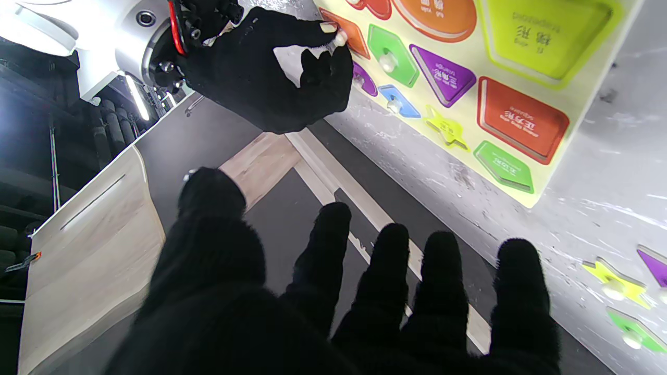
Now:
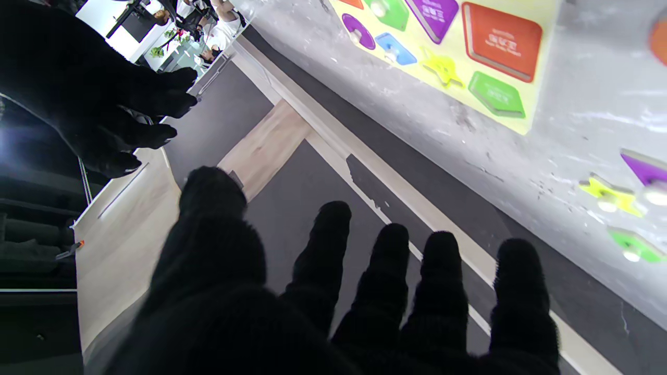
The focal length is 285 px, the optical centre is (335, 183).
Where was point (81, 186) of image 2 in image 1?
[51, 190]
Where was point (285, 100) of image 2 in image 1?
hidden
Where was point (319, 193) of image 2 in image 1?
[304, 220]
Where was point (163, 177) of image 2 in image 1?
[138, 192]
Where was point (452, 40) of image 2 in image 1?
[462, 106]
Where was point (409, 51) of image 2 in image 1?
[413, 106]
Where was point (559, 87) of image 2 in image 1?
[576, 173]
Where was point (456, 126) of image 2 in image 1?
[454, 181]
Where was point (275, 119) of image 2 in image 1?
[265, 143]
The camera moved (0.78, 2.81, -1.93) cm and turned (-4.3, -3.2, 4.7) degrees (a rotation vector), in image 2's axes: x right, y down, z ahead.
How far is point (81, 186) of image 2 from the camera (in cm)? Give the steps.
In image 1: (51, 190)
Lens distortion: small
Without the rotation = (51, 190) rotated by (4.3, 3.2, -4.7) degrees = (82, 190)
Parallax in y = 190 - 186 = 4 px, too small to triangulate
Depth by eye ≈ 240.3 cm
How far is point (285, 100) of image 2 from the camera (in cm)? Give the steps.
In image 1: hidden, so can't triangulate
Depth by eye ≈ 85.7 cm
